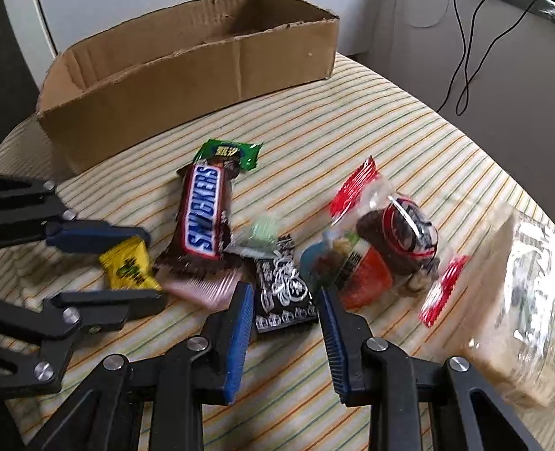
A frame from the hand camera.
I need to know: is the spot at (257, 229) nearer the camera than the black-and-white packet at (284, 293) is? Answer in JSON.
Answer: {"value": false}
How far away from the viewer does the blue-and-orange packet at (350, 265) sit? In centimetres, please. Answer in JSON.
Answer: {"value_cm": 12.0}
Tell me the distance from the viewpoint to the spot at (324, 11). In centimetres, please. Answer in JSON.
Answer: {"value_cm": 20.0}
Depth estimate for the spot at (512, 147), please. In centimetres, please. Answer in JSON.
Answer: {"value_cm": 36.8}
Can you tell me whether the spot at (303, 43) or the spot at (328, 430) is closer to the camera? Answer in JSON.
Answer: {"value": "spot at (328, 430)"}
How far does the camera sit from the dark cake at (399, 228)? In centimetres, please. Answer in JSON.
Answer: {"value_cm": 12.0}
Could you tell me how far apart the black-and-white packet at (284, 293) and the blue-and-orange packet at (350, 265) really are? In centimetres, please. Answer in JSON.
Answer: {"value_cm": 3.2}
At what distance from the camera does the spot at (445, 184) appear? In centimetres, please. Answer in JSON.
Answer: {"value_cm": 17.2}
